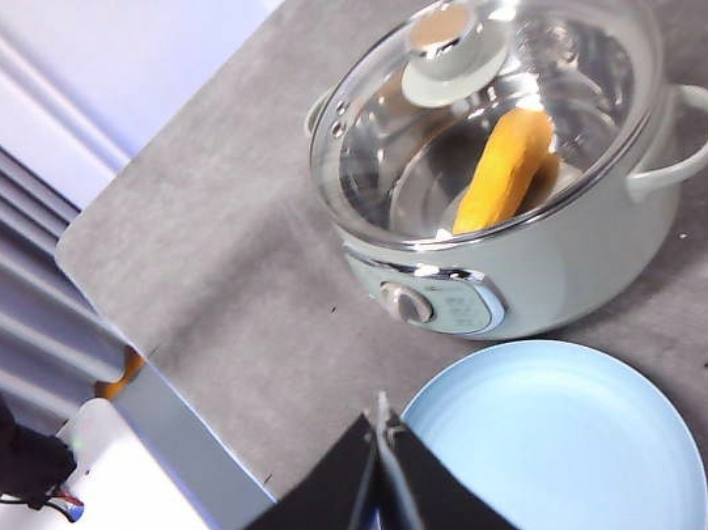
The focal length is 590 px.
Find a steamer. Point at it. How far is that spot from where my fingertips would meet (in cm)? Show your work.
Where the fingertips would meet: at (378, 425), depth ≈ 13.4 cm
Steamer: at (539, 280), depth ≈ 36.3 cm
Ahead = object depth - fingertip depth = 36.3 - 13.4 = 22.9 cm
Right of the fingertips ≈ 9.9 cm
Down from the fingertips ≈ -4.5 cm
Straight-line distance = √(ahead² + right² + down²) = √(22.9² + 9.9² + (-4.5)²) = 25.4 cm
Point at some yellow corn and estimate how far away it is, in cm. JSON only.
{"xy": [507, 169], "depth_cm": 42.0}
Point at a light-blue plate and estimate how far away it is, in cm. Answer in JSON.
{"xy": [560, 445], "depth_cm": 38.6}
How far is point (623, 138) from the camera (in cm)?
32.7
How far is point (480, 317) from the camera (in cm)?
38.1
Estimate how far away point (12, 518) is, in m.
0.585
